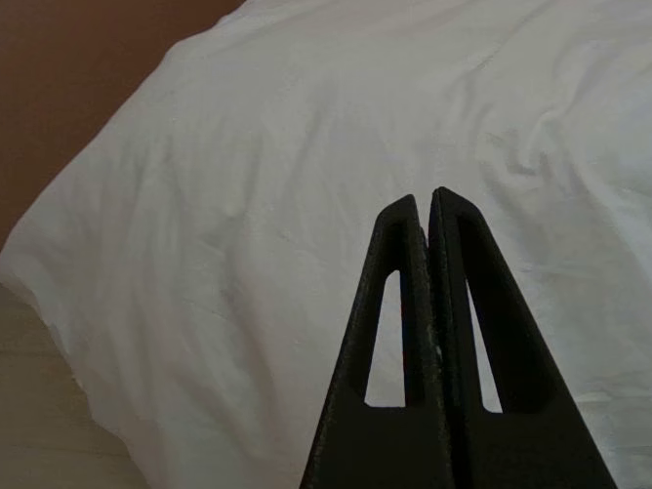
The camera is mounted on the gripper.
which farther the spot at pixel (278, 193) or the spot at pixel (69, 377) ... spot at pixel (69, 377)
